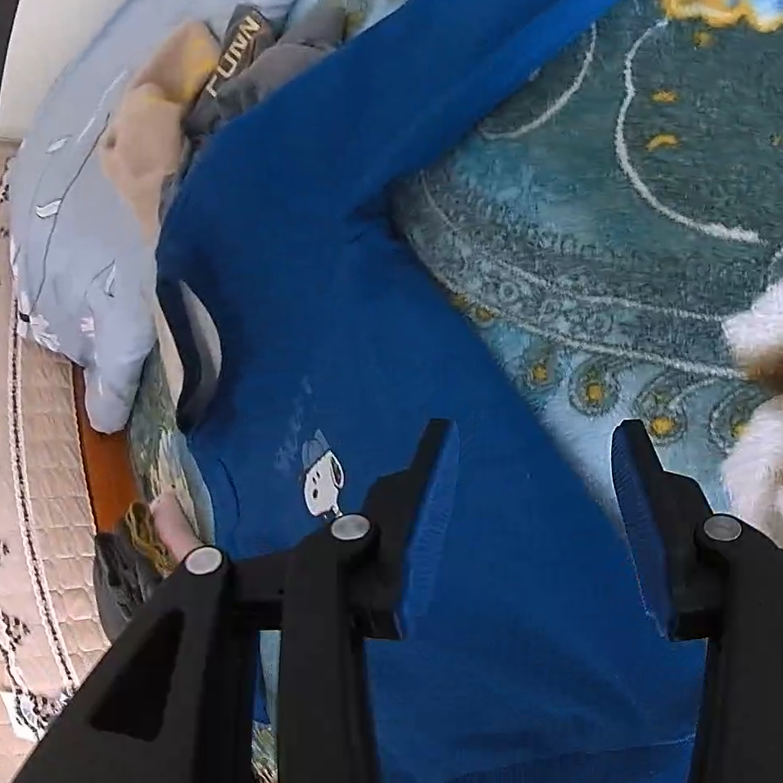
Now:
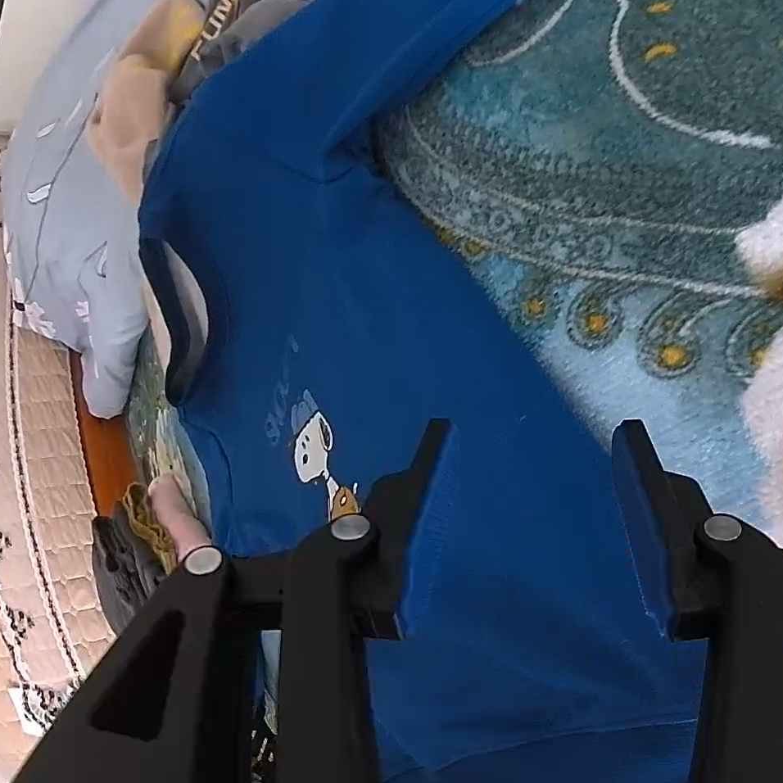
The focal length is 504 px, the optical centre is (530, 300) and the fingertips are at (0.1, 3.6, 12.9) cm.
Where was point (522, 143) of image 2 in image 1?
[531, 220]
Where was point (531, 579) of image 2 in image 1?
[531, 614]
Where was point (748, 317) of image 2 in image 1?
[730, 395]
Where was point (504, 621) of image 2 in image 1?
[505, 650]
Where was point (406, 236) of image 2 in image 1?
[419, 297]
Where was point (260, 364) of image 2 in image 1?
[273, 401]
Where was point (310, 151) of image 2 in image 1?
[327, 209]
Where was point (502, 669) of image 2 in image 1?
[502, 693]
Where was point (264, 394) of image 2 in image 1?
[276, 429]
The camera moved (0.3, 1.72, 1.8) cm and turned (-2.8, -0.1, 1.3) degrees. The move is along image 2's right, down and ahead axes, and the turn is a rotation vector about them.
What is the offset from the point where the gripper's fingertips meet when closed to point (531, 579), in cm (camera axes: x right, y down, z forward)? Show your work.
In image 1: (531, 614)
Lens distortion: too large to triangulate
Estimated depth ≈ 17.8 cm
Right of the camera ≈ 0.1 cm
Down from the camera ≈ 11.1 cm
From the fingertips = (right, down, depth) - fingertips = (0.1, 11.1, 17.8) - (0.1, 3.6, 12.9) = (0.0, 7.5, 4.9) cm
Between the fingers? no
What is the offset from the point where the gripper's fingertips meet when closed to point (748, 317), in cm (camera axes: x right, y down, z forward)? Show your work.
In image 1: (730, 395)
Lens distortion: too large to triangulate
Estimated depth ≈ 13.7 cm
Right of the camera ≈ 6.3 cm
Down from the camera ≈ 0.5 cm
From the fingertips = (right, down, depth) - fingertips = (6.3, 0.5, 13.7) - (0.1, 3.6, 12.9) = (6.2, -3.1, 0.8) cm
Between the fingers? no
